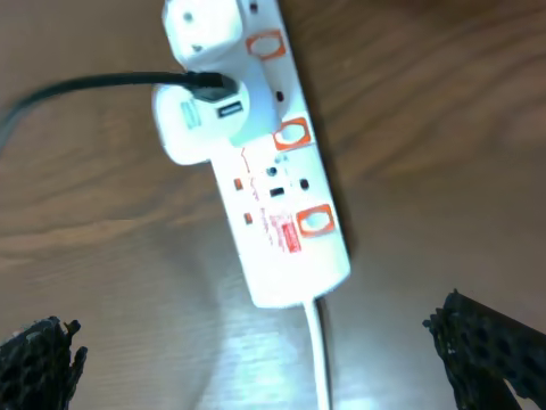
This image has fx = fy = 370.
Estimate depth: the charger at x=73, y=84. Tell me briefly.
27.3 cm.

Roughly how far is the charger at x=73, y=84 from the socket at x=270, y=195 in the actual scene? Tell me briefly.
18.1 cm

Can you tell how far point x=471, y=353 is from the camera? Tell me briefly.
Estimated at 7.9 cm.

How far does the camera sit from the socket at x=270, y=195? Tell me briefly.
Looks like 23.0 cm.

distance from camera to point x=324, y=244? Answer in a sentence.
It's about 22.9 cm away.

